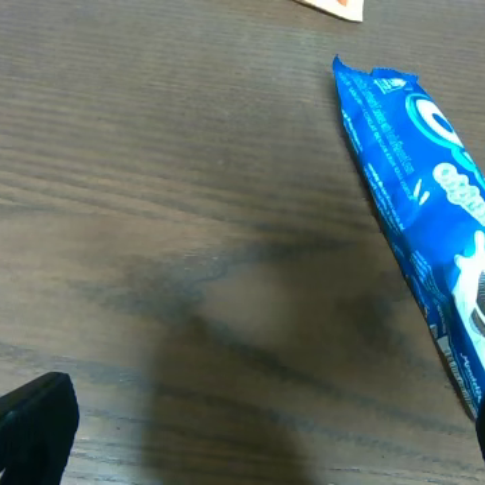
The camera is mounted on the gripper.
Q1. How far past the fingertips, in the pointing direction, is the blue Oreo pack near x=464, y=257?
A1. ~3.0 in

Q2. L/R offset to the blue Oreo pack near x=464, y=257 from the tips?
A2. Right 2.9 in

